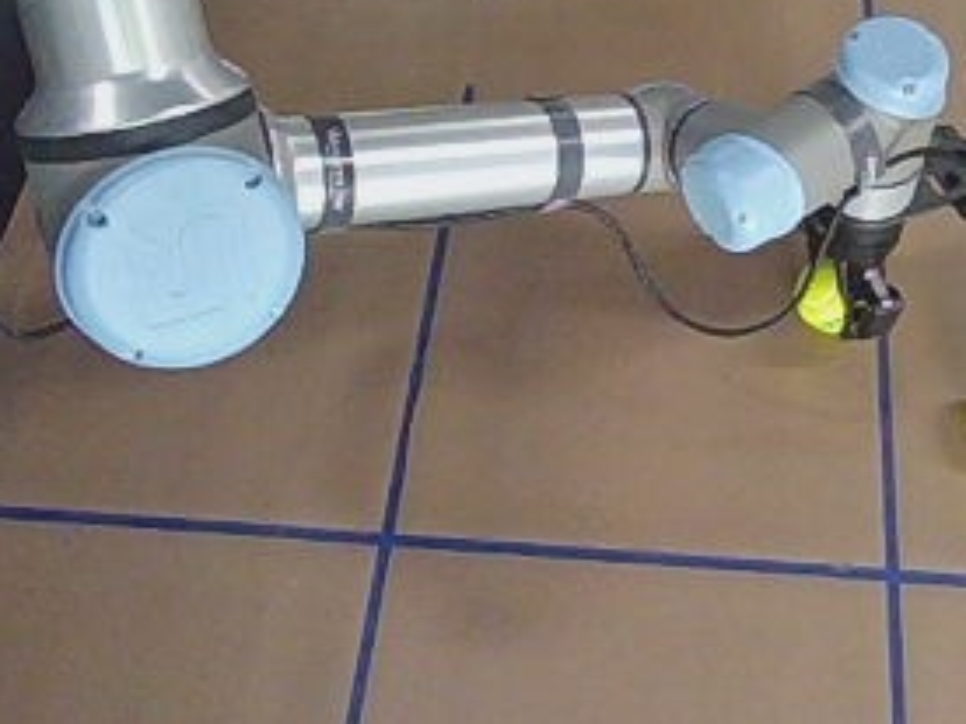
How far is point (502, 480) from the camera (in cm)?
105.4
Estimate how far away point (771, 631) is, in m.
0.982
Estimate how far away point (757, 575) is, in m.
1.005
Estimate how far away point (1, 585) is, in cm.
100.5
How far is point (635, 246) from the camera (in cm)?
117.9
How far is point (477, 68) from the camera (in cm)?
130.5
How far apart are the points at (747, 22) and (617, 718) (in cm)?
69.6
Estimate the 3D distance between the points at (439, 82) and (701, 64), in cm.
26.5
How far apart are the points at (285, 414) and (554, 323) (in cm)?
24.0
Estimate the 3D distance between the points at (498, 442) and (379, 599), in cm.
15.4
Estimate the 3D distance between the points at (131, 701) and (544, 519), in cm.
33.1
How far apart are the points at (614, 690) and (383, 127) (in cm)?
45.5
